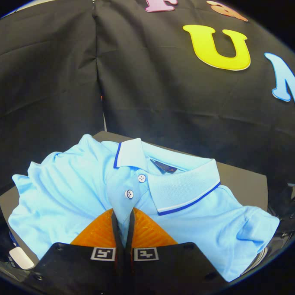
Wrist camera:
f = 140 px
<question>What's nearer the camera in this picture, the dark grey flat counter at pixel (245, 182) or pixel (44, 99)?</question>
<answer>The dark grey flat counter at pixel (245, 182).</answer>
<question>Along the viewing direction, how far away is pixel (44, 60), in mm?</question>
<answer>384 mm.</answer>
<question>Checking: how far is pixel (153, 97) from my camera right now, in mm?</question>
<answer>675 mm.</answer>
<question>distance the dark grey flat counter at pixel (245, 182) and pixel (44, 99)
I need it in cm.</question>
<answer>76.3 cm.</answer>
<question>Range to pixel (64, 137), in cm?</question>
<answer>62.6 cm.</answer>
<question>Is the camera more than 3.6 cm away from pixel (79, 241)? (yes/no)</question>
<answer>Yes.</answer>
